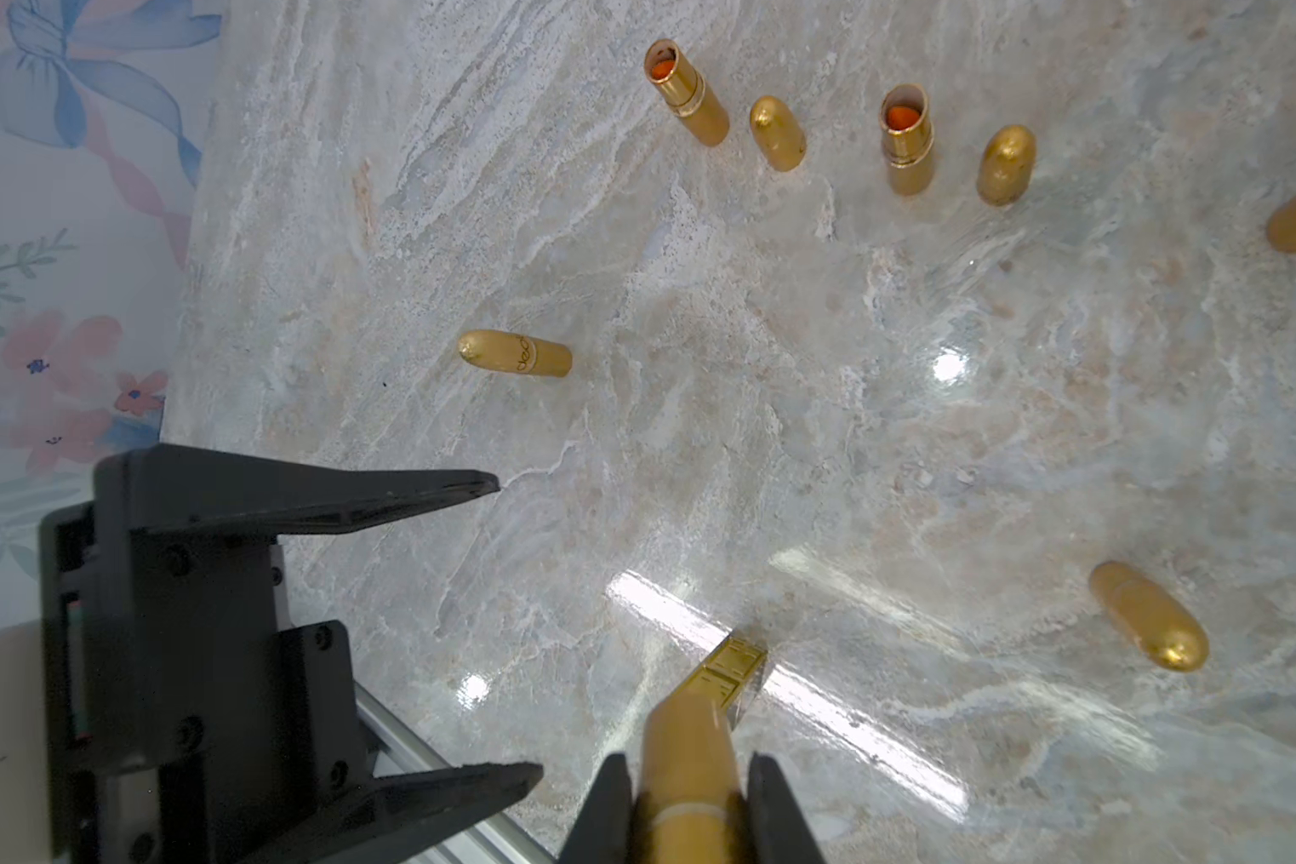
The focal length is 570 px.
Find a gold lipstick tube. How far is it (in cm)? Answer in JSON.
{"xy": [685, 89], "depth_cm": 24.4}
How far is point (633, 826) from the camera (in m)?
0.078
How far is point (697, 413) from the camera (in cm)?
30.1
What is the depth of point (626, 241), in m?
0.312
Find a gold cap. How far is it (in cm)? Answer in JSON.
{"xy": [775, 128], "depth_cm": 24.5}
